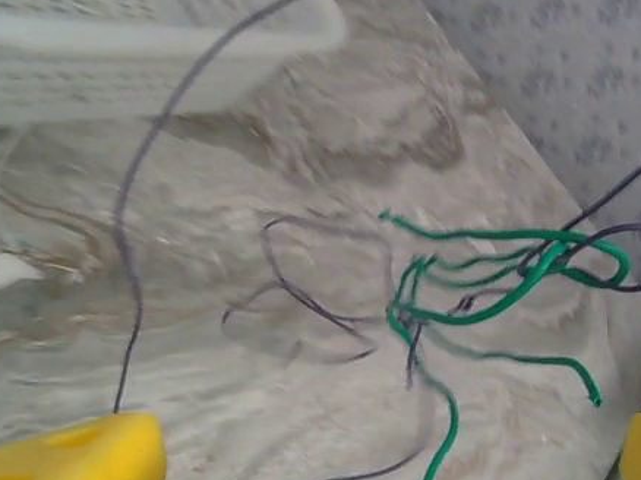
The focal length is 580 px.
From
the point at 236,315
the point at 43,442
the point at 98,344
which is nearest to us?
the point at 43,442

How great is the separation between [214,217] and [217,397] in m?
0.11

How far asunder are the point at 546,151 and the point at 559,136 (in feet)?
0.09

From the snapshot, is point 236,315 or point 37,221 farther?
point 236,315

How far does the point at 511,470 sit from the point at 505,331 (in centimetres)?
11.4

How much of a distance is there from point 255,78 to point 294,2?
0.06 meters

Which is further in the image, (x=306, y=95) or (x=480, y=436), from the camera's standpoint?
(x=306, y=95)

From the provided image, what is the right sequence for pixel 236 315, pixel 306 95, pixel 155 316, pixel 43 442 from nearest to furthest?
pixel 43 442 → pixel 155 316 → pixel 236 315 → pixel 306 95

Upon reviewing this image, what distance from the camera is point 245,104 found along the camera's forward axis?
43.5 centimetres

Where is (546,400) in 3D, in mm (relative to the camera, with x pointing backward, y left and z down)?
(-429, -175, 124)

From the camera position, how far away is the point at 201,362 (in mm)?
304

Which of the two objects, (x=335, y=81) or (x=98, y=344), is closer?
(x=98, y=344)

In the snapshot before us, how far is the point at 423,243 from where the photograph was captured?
1.498ft

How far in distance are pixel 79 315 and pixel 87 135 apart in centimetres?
11.5

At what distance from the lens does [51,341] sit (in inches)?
10.75

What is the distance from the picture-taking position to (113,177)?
0.34m

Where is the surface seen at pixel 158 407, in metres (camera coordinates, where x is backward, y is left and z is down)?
(-0.281, 0.075, 0.079)

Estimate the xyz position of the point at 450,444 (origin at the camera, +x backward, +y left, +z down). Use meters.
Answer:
(-0.358, -0.082, 0.129)

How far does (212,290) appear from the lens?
1.088 ft

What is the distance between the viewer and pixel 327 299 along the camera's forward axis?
1.221 ft

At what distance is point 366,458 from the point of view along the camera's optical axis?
1.055 feet

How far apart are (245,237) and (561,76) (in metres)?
0.53

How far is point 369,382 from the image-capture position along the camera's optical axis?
352 millimetres
